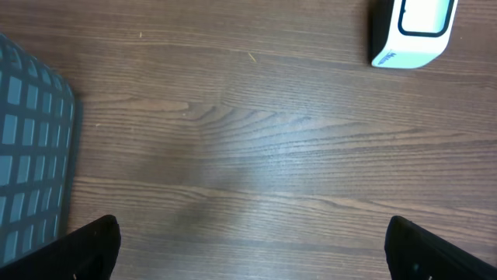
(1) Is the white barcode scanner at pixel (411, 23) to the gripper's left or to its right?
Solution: Right.
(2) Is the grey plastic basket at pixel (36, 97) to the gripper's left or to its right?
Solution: Left.
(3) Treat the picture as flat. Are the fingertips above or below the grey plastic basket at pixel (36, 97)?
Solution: The fingertips appear below the grey plastic basket at pixel (36, 97) in the picture.
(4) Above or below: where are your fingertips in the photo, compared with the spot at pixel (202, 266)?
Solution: The fingertips appear above the spot at pixel (202, 266) in the photo.
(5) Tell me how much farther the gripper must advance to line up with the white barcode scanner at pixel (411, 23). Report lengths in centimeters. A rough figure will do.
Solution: Close to 31 cm.
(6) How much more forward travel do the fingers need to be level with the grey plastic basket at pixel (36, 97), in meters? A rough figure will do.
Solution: About 0.19 m, forward only.
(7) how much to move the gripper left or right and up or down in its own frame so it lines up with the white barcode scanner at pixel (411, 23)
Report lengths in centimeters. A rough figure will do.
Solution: You'd move 22 cm to the right and 7 cm up.
